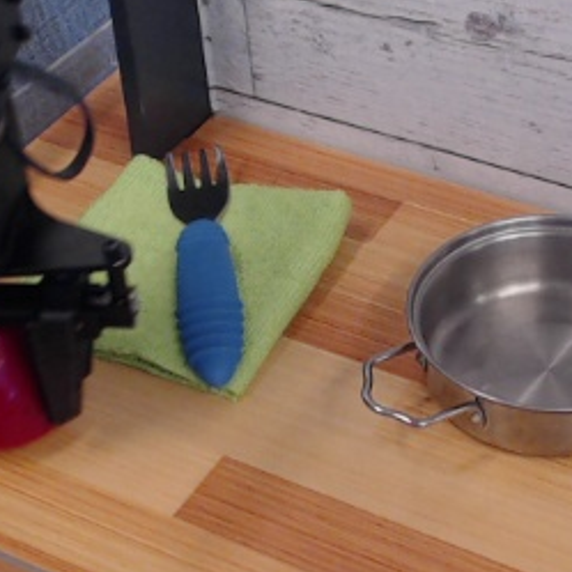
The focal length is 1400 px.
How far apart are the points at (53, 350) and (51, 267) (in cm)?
3.0
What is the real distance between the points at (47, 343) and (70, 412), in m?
0.033
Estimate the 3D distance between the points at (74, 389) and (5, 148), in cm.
8.0
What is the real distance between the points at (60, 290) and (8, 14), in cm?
8.5
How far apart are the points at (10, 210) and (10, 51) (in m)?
0.054
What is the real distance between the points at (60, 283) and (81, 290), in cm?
0.7
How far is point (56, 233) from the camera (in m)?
0.435
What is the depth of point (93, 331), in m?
0.468
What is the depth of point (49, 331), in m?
0.435
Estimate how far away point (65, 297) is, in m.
0.435
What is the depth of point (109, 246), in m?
0.431
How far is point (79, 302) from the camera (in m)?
0.434
